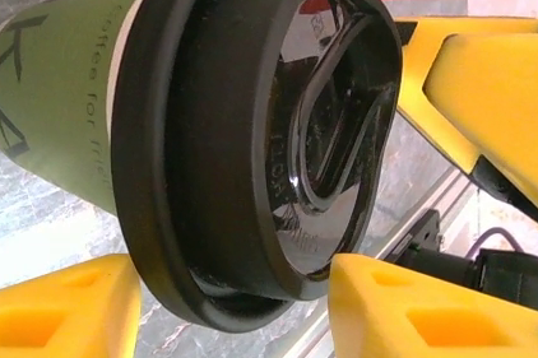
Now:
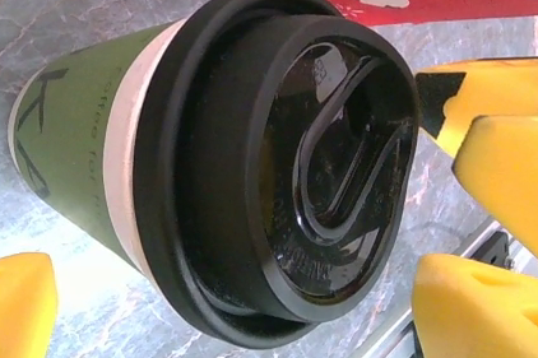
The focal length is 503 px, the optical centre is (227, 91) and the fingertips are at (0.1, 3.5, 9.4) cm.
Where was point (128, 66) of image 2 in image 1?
[130, 4]
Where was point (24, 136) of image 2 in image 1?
out of view
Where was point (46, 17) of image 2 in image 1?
out of view
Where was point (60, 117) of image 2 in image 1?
[44, 63]
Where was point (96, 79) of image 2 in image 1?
[89, 20]
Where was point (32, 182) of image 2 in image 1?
[2, 138]
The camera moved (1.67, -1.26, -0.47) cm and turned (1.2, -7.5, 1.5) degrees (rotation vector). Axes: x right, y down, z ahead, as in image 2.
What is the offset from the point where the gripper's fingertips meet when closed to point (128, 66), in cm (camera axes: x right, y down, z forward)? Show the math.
Same point in image 1: (130, 4)
Lens distortion: small
Without the rotation = (130, 4) rotated by (-1.2, 7.5, -1.5) degrees = (195, 18)
Disparity in x = 195 - 128 = 67 px
Pixels from centre = 195 - 227 = -32 px
Depth = (focal length * move right - pixels from centre * move ahead) / disparity = (503 * 1.67 - (-32) * (-0.47)) / 67 = (840.01 - 15.04) / 67 = 824.97 / 67 = 12.3 cm
Right of the camera = (x - centre x) * depth / focal length = (128 - 227) * 12.3 / 503 = -2.4 cm
Down from the camera = (y - centre y) * depth / focal length = (66 - 91) * 12.3 / 503 = -0.6 cm
From the fingertips = (right, down, depth) - fingertips = (-2.4, -0.6, 12.3) - (0.1, 3.5, 9.4) = (-2.5, -4.1, 2.9) cm
Between the fingers? no
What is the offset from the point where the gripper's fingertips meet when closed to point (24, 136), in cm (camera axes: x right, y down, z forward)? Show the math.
Same point in image 1: out of view, so can't triangulate
Depth ≈ 16.9 cm
Right of the camera = (x - centre x) * depth / focal length = (24 - 227) * 16.9 / 503 = -6.8 cm
Down from the camera = (y - centre y) * depth / focal length = (136 - 91) * 16.9 / 503 = 1.5 cm
From the fingertips = (right, down, depth) - fingertips = (-6.8, 1.5, 16.9) - (0.1, 3.5, 9.4) = (-6.9, -2.0, 7.5) cm
Between the fingers? no
